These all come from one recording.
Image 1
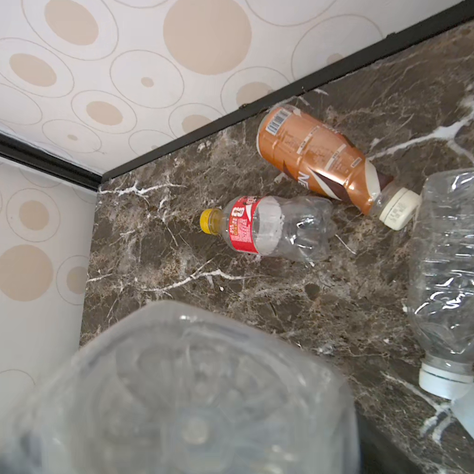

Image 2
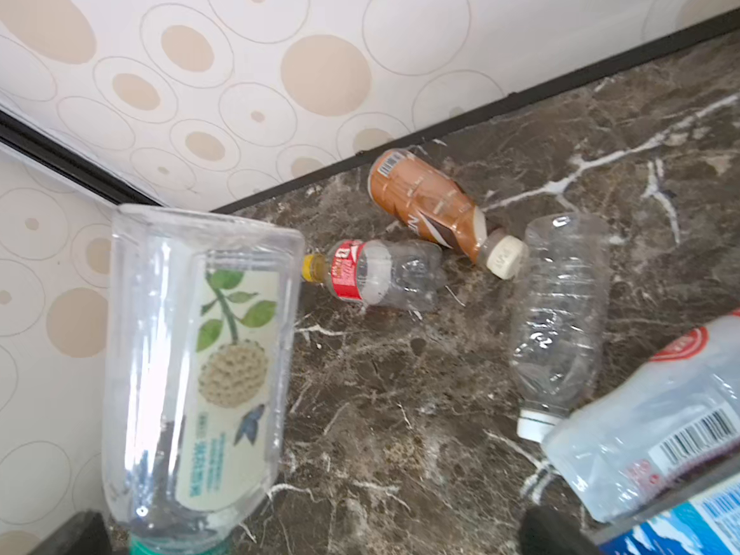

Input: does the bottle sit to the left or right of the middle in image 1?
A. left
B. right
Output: B
